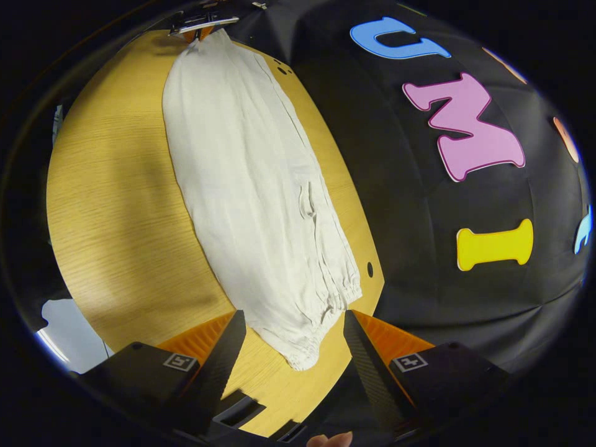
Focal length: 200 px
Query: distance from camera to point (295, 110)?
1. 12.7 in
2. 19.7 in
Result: 2
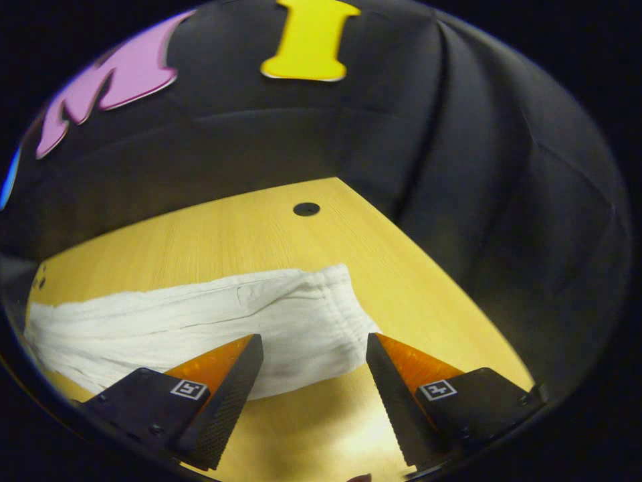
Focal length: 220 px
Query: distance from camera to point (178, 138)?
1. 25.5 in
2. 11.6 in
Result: 2
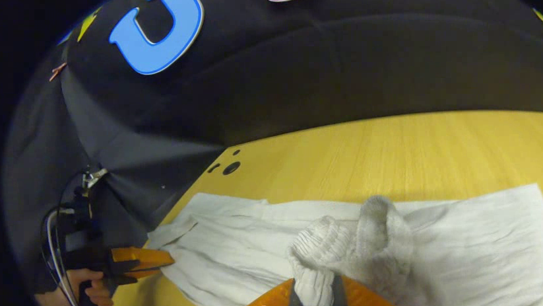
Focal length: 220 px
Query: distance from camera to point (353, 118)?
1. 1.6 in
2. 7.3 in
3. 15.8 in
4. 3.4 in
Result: 3
